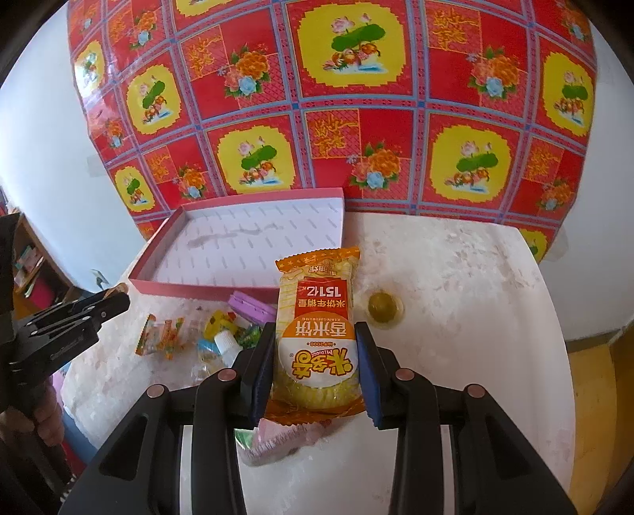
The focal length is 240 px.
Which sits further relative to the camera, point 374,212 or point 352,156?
point 374,212

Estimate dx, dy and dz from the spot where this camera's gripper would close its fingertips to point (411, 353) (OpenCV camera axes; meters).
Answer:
(0.079, 0.039, 0.060)

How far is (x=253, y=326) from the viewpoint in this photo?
19.2 centimetres

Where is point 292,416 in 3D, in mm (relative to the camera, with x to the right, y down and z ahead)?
(-11, 65, 91)

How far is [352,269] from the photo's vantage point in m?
0.13

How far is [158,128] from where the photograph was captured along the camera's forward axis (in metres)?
0.28

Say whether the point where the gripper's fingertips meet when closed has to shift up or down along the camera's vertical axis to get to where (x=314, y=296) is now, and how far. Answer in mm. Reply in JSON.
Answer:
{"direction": "up", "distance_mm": 21}

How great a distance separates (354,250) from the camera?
0.14 m

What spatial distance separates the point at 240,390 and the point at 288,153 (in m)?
0.30

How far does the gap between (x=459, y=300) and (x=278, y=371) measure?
0.20 meters

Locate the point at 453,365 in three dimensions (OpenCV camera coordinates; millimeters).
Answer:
(115, 86, 172)

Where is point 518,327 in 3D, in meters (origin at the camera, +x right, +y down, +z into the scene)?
(0.198, 0.061, 0.174)

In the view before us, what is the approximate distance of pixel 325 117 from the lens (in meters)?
0.25

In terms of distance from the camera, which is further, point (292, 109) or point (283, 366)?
point (292, 109)

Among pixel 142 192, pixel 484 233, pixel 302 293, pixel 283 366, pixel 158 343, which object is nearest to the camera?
pixel 283 366

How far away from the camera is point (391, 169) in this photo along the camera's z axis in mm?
288

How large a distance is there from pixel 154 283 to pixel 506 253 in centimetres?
45.0

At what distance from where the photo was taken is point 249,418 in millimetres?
63

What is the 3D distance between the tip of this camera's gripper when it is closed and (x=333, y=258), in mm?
42

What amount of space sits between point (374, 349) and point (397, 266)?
0.18m

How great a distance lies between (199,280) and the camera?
0.28m

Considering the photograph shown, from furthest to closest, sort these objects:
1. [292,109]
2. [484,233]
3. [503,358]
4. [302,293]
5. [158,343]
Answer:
1. [484,233]
2. [292,109]
3. [158,343]
4. [503,358]
5. [302,293]

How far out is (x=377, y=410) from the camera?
0.07 metres

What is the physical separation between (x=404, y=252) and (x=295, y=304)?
0.644 feet

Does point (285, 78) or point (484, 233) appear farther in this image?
point (484, 233)

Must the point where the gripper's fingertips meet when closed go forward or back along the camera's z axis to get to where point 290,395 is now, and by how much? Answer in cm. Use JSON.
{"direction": "back", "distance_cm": 3.7}

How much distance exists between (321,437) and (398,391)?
120 mm
